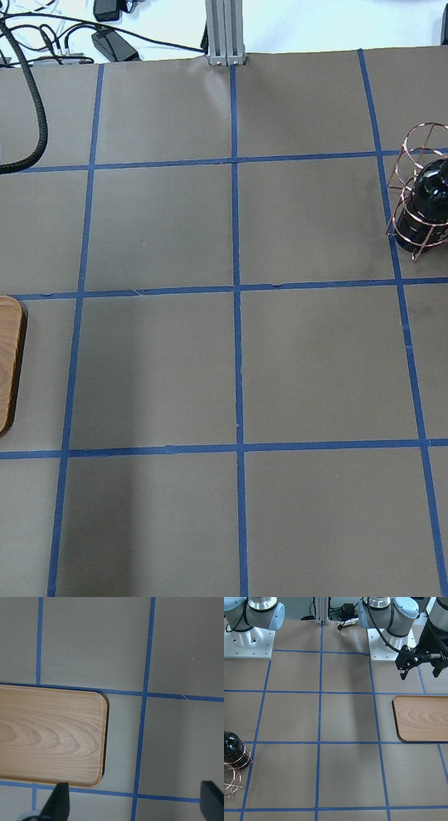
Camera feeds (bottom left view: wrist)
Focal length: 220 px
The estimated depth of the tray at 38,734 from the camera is 20in.
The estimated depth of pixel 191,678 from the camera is 19in.
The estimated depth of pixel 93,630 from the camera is 19in.
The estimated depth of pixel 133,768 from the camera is 20in.
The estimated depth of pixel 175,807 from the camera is 20in.
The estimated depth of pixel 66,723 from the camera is 20in.
